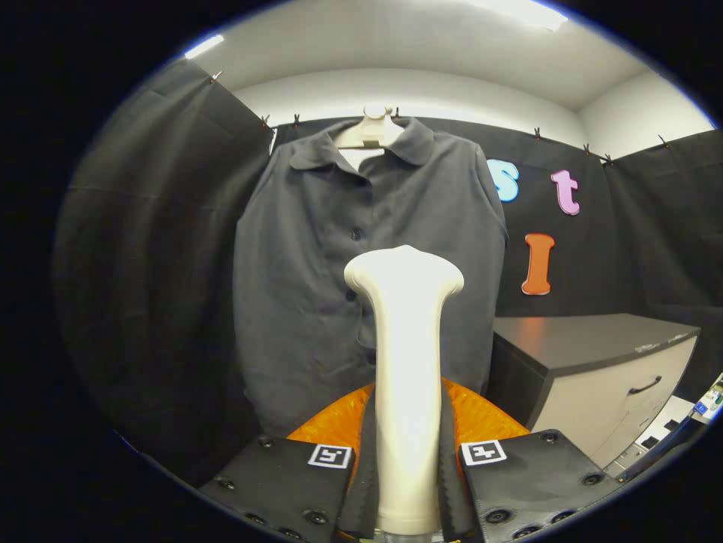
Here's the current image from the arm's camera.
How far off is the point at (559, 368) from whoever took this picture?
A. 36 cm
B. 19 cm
B
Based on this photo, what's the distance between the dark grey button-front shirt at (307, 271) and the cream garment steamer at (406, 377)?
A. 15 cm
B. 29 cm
B
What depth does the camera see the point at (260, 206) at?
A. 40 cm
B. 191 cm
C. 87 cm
A
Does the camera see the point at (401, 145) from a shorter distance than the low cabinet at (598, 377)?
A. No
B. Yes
A
